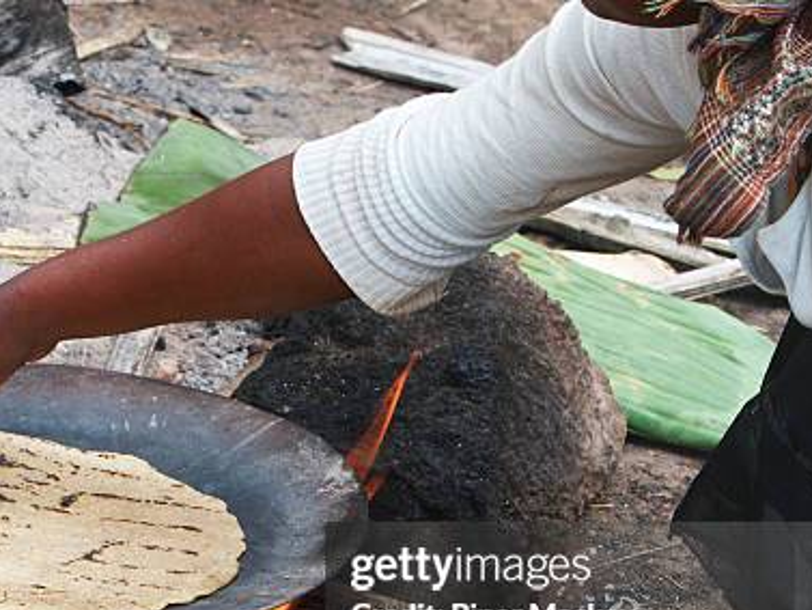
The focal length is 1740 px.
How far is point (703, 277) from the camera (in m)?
4.53
